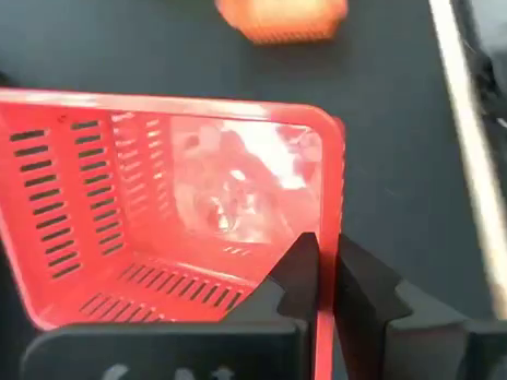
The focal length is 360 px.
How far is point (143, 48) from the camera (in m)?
0.378
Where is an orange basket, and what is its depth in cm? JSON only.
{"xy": [280, 14], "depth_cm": 32.5}
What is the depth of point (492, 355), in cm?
3.5
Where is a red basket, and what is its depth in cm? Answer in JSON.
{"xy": [158, 193], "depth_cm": 19.0}
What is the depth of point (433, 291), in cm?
31.6
